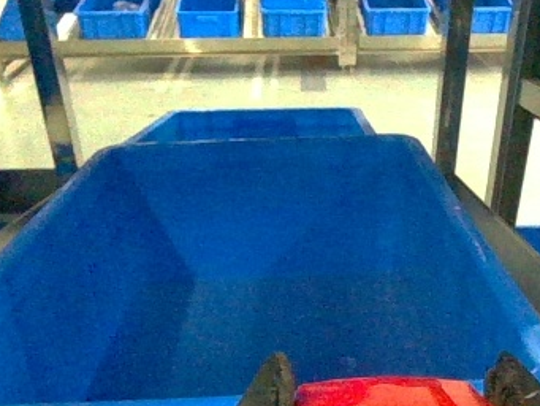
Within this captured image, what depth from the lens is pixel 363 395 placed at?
8.6cm

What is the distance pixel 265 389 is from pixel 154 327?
22.82 inches

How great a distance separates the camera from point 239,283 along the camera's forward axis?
71.5 centimetres

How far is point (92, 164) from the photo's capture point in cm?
62.0

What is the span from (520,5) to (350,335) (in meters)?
0.612

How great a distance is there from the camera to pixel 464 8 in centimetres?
98.2

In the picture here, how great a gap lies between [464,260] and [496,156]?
676 millimetres

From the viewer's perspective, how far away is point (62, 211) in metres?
0.518

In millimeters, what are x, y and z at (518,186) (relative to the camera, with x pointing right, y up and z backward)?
(420, 28, -1048)

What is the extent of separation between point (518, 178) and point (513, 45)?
0.219m

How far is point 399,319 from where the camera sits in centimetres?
62.1

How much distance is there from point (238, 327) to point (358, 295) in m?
0.133

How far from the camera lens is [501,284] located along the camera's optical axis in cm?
36.3

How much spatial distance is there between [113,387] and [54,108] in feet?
2.130

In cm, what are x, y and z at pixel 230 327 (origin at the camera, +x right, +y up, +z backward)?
(-3.9, -12.5, -63.8)

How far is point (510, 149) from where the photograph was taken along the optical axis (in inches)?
40.02

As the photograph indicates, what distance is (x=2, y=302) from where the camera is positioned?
406 mm

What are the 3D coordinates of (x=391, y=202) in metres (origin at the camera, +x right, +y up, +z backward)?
(0.130, 0.000, -0.674)
